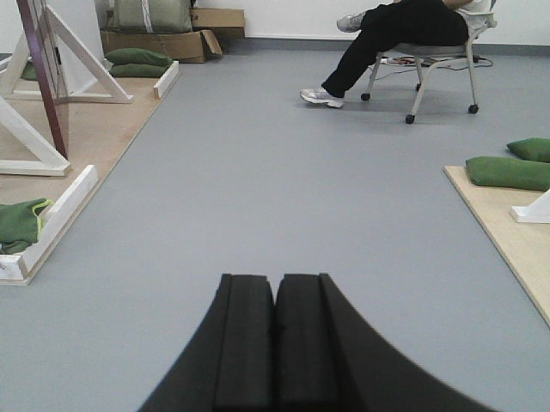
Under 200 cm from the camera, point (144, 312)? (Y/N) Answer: Y
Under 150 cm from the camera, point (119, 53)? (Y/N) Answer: N
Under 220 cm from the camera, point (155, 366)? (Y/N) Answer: Y
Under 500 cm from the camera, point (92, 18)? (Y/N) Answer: Y
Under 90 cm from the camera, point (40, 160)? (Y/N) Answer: N
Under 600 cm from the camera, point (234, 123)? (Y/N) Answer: Y
